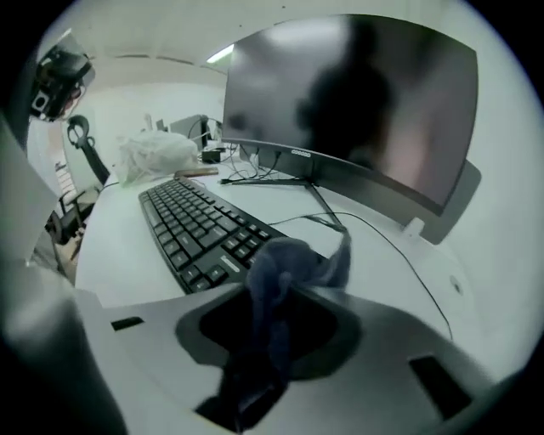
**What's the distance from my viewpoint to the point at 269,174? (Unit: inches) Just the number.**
17

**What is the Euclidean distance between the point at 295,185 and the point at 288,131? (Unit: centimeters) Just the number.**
15

